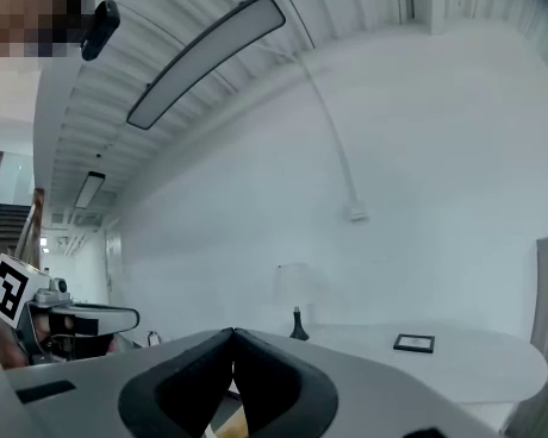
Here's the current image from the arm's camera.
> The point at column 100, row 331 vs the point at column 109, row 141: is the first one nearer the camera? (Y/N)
Y
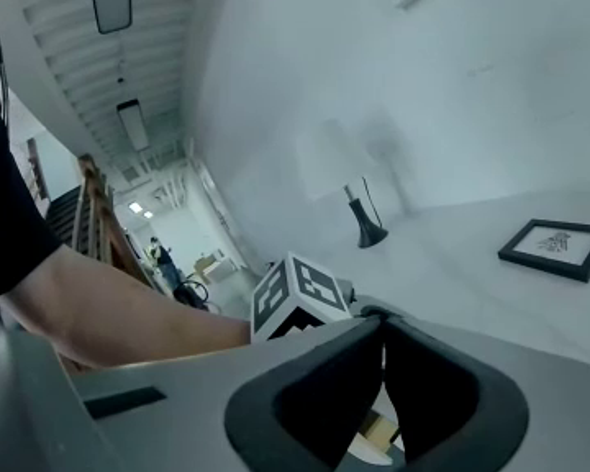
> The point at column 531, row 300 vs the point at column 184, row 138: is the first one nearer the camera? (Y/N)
Y
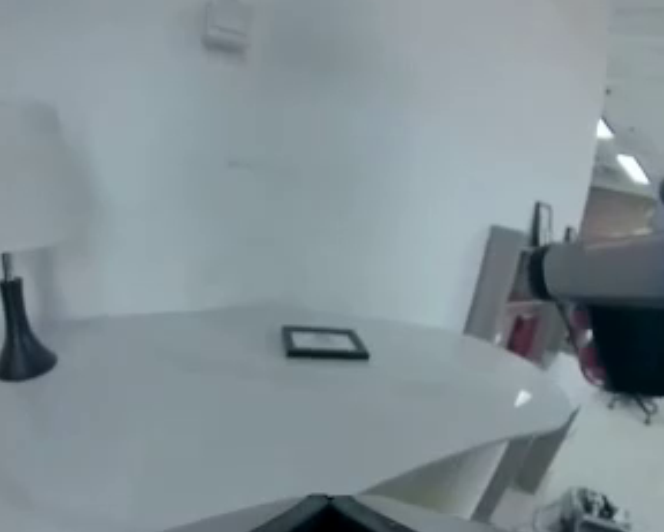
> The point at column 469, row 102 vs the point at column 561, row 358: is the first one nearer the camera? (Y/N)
Y
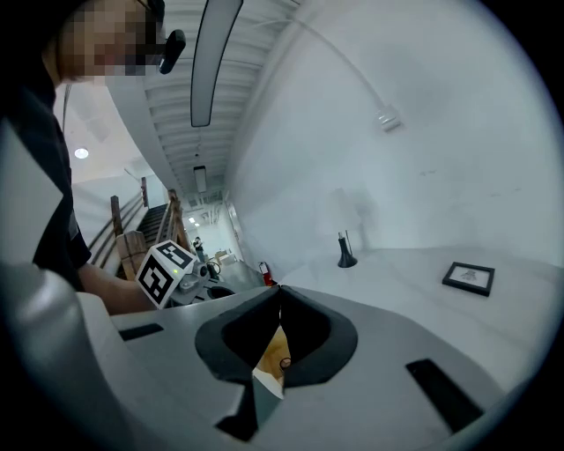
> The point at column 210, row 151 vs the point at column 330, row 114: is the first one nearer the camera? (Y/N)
N
